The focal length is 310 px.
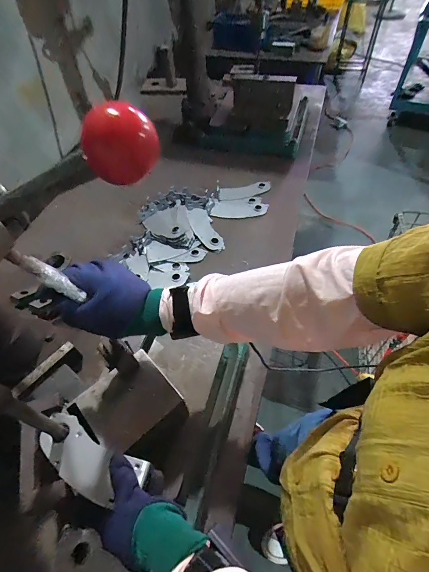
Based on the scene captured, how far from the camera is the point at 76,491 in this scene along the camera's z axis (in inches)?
16.25

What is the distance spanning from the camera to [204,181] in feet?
3.518

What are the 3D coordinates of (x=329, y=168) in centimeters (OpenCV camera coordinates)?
(79.6, -81.3, 218.2)

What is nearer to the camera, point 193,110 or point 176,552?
point 176,552

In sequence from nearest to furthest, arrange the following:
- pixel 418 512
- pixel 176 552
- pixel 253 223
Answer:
pixel 418 512, pixel 176 552, pixel 253 223

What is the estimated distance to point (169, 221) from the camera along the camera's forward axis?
91.7 cm

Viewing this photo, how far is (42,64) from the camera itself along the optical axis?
1301 millimetres

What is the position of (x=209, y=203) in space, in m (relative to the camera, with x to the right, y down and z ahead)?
(-0.017, -0.253, 0.960)

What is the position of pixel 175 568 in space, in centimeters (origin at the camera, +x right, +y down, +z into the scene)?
(-4.0, 28.6, 31.8)

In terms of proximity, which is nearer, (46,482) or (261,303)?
(261,303)

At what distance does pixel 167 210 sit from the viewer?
3.090 feet

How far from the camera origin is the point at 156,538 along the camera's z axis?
1.103ft

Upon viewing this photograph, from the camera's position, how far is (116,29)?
4.722 feet

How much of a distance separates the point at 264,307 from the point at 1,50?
1435 mm

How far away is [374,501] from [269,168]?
1165 millimetres

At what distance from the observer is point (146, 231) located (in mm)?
894

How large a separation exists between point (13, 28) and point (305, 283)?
4.886 feet

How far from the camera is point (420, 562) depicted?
6.90 inches

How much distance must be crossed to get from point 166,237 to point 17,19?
3.477 ft

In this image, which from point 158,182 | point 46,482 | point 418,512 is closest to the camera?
point 418,512

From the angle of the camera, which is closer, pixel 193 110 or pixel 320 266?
pixel 320 266

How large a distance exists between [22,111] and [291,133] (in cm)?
106.8

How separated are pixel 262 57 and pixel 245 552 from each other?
87.90 inches
